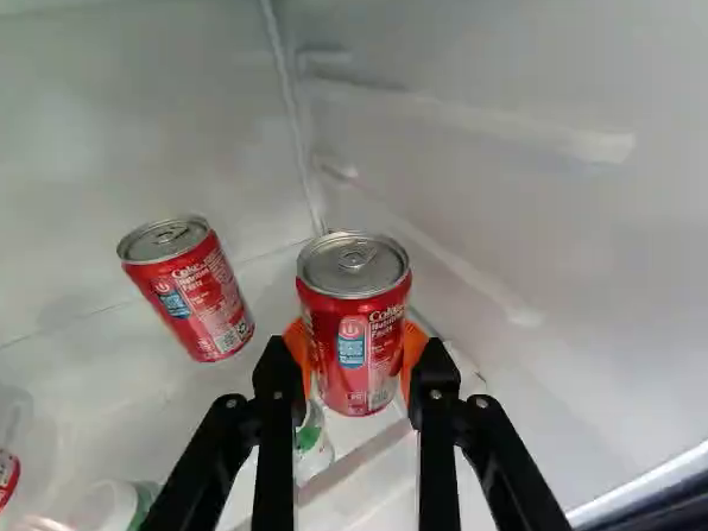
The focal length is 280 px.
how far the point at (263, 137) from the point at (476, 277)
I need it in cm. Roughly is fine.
25 centimeters
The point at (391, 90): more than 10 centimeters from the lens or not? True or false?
true
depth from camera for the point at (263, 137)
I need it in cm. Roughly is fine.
30 centimeters
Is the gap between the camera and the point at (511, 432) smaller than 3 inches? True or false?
false
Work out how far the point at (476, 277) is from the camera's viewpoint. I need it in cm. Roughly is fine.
17 centimeters
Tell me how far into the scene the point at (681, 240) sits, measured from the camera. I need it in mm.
86 millimeters
